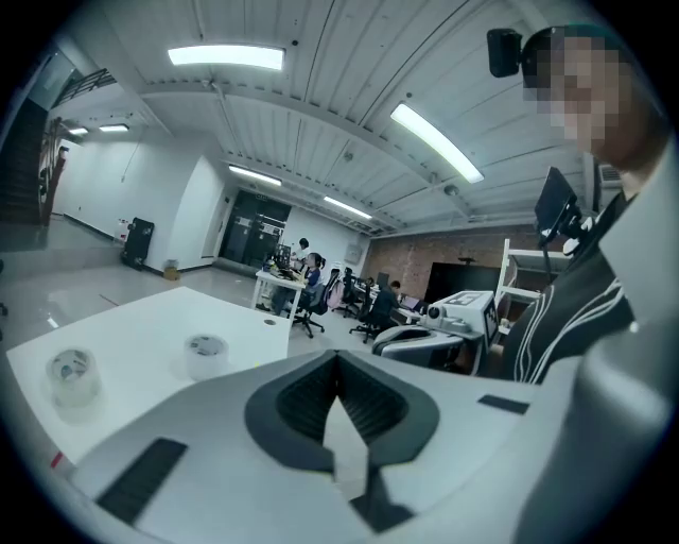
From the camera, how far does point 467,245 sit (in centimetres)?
209.9

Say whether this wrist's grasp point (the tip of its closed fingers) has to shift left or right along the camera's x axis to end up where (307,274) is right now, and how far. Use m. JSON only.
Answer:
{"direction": "left", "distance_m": 0.397}

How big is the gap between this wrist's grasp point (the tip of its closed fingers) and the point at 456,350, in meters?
0.113

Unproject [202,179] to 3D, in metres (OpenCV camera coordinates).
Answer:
(-2.399, -1.645, 2.089)

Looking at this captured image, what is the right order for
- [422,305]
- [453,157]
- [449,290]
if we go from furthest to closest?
[422,305], [449,290], [453,157]

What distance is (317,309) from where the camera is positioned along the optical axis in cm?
203.5

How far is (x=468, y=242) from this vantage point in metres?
2.093

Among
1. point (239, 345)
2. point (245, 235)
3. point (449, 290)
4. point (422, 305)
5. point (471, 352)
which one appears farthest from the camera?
point (245, 235)

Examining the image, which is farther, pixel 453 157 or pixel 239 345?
pixel 453 157

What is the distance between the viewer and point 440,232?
2.660 meters

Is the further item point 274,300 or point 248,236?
point 248,236

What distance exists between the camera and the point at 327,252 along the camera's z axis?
13.438ft

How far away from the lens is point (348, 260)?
4142 mm

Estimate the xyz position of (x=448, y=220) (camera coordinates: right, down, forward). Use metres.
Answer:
(1.991, -0.929, 2.484)

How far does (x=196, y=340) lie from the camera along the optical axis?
268 millimetres

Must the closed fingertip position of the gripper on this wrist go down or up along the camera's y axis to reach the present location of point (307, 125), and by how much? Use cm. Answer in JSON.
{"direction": "up", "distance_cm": 185.8}

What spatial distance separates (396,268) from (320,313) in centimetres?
224.7

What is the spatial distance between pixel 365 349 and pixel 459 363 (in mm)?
2214

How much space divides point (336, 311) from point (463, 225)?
2.952m

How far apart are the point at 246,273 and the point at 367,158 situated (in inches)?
141.19

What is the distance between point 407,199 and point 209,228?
4035 millimetres

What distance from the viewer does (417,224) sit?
134.29 inches

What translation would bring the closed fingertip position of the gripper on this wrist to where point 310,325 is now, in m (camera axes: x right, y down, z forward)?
(-0.432, 0.778, 2.272)

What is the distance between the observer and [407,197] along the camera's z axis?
231.0 cm

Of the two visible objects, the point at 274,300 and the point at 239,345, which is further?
the point at 274,300

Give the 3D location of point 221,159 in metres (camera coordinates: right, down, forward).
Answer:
(-2.283, -2.197, 2.344)

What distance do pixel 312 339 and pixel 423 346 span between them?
2.046 m
